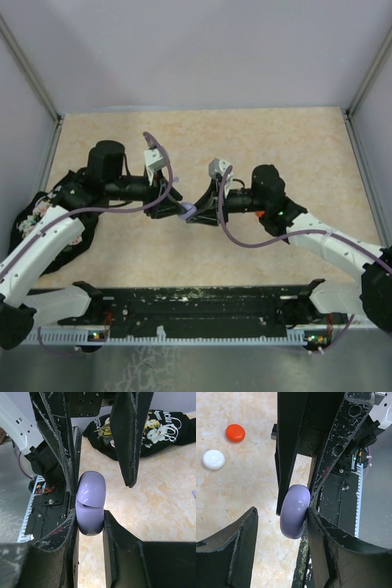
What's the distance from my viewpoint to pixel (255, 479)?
16.9 inches

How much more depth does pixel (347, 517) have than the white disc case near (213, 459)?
4.0 inches

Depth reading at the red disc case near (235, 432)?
16.9 inches

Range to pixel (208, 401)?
17.7 inches

